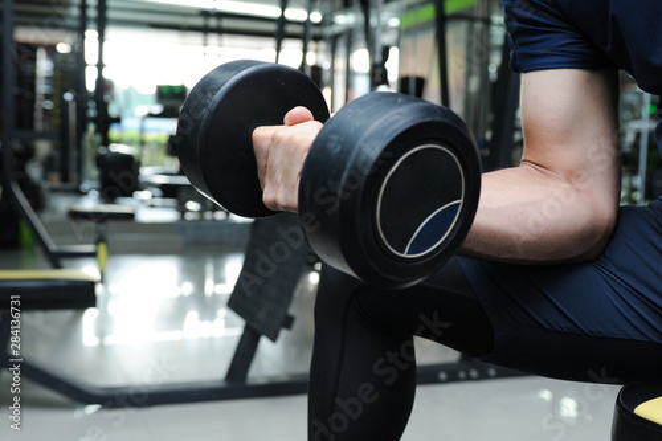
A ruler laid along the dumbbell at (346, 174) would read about 27.9 cm.
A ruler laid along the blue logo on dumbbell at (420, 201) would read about 10.8 cm.
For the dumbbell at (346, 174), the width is 14.7 cm.
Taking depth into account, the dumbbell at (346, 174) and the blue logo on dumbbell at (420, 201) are 8.7 cm apart.
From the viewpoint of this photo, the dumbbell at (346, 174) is 90.5 cm away.
